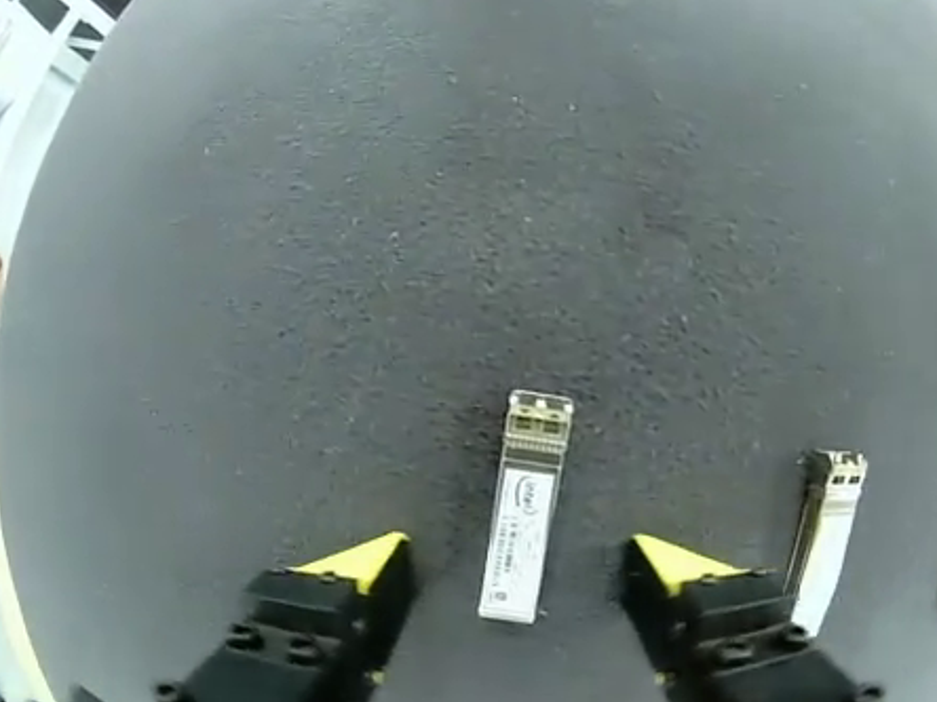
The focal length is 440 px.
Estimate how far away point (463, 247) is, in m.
0.106
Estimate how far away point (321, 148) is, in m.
0.110
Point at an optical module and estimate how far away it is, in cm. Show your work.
Position in the image: (522, 534)
Edge pixels: (495, 502), (553, 512)
Apparent size = √((553 - 495)² + (512 - 502)²) = 59 px
Physical size ≈ 1.3 cm
Depth = focal length × physical size / apparent size = 440 × 1.3 / 59 = 9.7 cm
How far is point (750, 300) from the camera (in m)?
0.102
